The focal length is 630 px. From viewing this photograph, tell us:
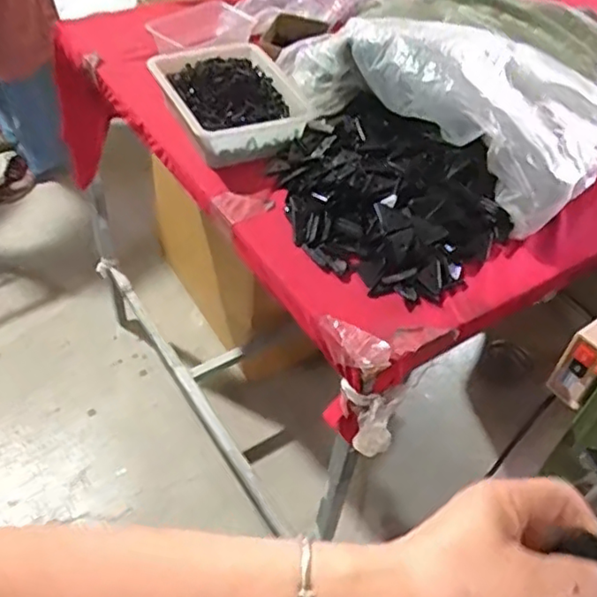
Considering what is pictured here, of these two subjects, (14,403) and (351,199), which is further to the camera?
(14,403)

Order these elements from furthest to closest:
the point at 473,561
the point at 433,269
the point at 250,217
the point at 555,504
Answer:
the point at 250,217
the point at 433,269
the point at 555,504
the point at 473,561

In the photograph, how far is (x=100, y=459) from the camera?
149.6 centimetres

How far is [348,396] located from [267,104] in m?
0.50

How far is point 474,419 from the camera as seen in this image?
1.84 m

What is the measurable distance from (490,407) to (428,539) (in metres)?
1.59

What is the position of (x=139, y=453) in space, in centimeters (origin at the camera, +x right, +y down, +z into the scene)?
(-38.0, 37.2, 151.8)

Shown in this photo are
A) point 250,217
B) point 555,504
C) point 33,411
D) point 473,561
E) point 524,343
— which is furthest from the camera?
point 524,343

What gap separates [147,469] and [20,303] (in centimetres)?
62.4

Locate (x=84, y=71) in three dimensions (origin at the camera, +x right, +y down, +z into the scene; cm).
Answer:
(-41.0, -43.5, 121.0)

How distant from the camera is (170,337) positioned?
1763mm

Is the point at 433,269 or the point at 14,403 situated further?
the point at 14,403

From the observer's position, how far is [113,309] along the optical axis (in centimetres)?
182.8

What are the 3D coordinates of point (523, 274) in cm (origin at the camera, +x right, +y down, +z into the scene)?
(28.7, -3.1, 80.9)

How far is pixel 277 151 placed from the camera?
36.33 inches

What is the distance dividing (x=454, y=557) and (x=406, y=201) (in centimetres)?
56.0

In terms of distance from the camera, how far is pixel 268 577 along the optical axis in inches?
12.35

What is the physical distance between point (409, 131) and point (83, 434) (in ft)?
3.56

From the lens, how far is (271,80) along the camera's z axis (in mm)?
1015

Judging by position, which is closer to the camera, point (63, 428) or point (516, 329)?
point (63, 428)

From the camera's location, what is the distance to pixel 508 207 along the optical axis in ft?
2.70

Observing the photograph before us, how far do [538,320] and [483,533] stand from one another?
1.57 meters

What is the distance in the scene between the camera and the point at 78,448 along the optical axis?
4.971ft
